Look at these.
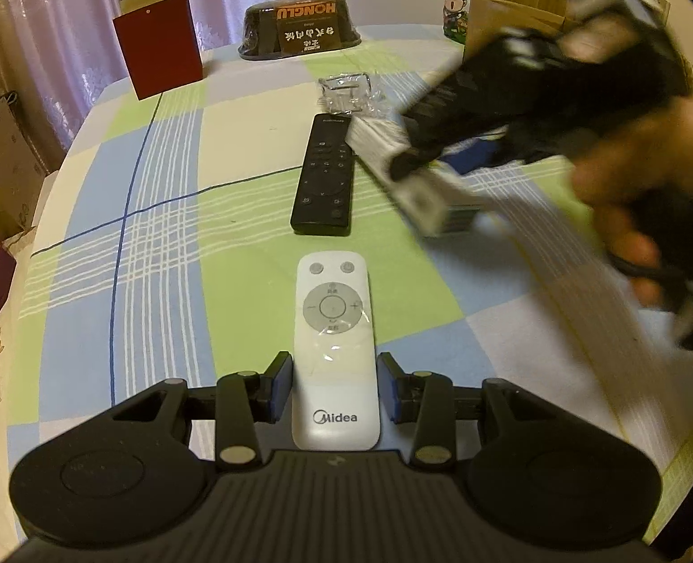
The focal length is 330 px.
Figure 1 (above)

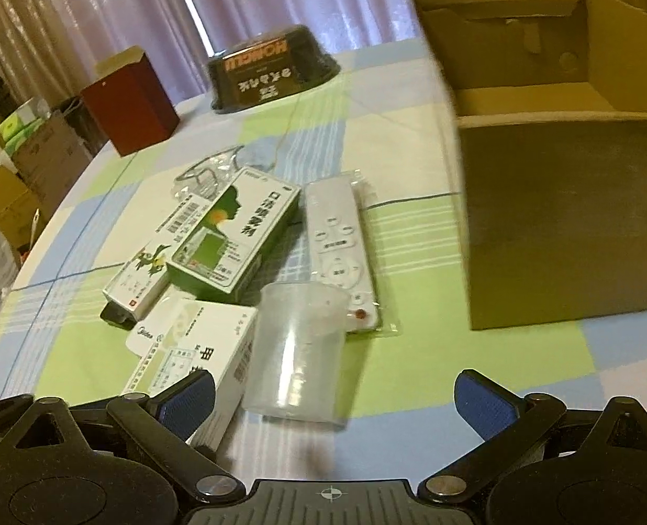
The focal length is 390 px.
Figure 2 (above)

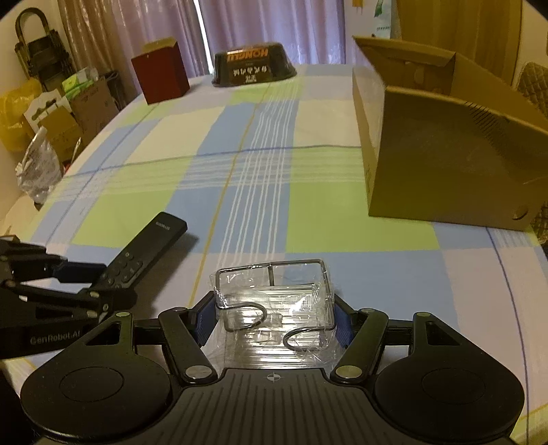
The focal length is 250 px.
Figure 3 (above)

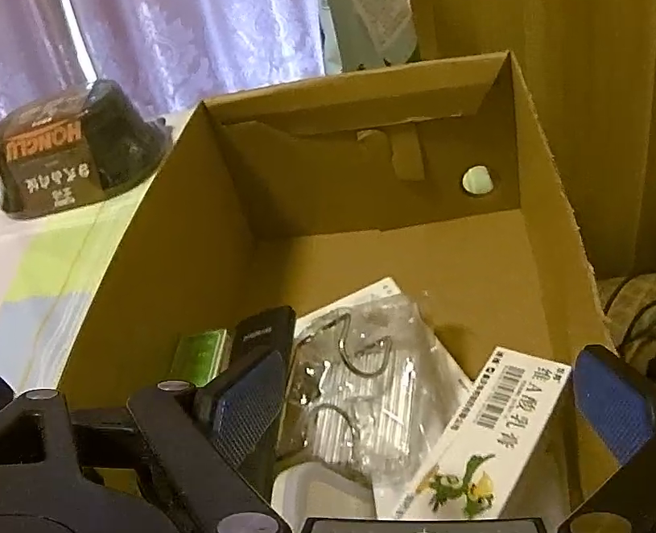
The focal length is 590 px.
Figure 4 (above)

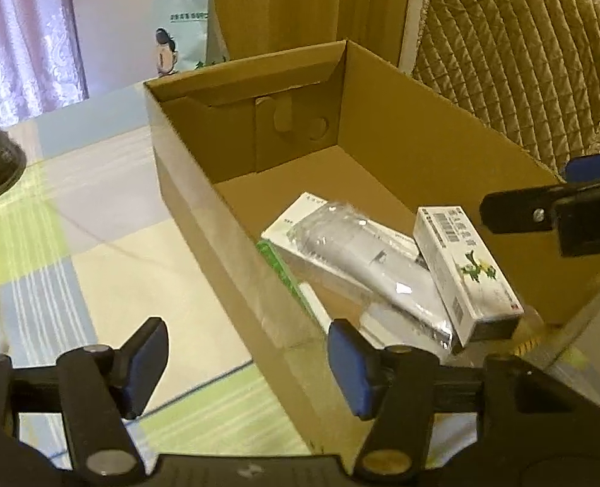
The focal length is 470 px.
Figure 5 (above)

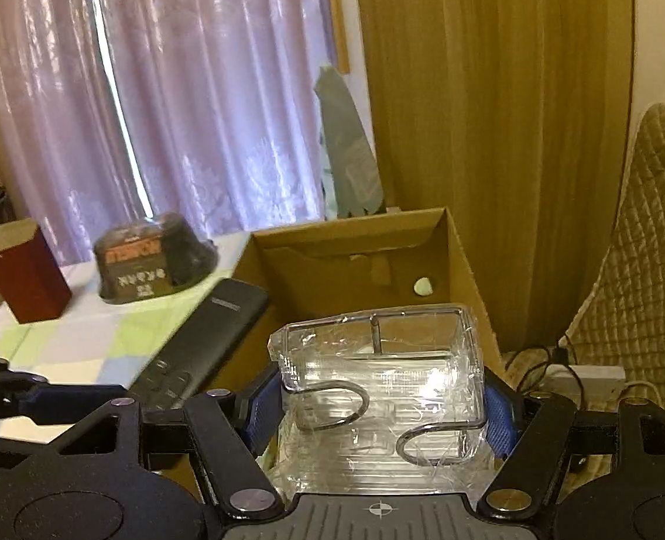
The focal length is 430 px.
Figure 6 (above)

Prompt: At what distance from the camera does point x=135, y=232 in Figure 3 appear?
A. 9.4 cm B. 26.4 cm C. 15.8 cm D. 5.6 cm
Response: B

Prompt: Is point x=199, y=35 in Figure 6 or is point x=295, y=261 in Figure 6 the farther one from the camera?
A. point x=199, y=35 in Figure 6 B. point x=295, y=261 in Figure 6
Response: A

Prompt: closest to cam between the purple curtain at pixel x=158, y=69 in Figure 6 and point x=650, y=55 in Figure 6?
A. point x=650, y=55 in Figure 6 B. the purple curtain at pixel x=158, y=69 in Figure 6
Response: A

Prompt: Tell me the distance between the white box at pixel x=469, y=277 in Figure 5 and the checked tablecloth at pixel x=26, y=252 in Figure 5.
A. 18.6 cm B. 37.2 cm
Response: B

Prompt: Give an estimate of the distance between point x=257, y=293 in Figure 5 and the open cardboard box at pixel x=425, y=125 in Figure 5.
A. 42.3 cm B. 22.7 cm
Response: B

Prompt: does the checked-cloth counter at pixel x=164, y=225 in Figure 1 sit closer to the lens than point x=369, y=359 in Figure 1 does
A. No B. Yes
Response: A

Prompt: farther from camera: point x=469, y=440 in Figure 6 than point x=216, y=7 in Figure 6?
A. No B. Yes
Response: A

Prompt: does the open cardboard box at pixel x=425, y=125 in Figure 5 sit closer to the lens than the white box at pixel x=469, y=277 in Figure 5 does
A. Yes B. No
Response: B

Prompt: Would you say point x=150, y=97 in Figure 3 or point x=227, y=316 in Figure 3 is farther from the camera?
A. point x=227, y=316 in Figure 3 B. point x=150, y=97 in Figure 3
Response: B

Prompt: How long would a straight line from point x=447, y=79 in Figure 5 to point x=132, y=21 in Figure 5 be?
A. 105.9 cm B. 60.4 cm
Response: B

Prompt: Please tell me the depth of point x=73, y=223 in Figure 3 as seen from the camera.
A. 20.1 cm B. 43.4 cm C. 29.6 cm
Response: C

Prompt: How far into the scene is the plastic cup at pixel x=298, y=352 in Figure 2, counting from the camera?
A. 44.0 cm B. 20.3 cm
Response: B

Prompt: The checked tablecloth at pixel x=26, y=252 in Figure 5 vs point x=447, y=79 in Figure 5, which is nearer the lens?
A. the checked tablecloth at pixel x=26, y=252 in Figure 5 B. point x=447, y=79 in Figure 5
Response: A

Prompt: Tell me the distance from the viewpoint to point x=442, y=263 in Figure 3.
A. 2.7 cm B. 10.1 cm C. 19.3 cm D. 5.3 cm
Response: C

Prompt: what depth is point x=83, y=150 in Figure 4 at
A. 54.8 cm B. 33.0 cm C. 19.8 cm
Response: A

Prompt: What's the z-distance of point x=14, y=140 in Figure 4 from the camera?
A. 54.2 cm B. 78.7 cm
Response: A

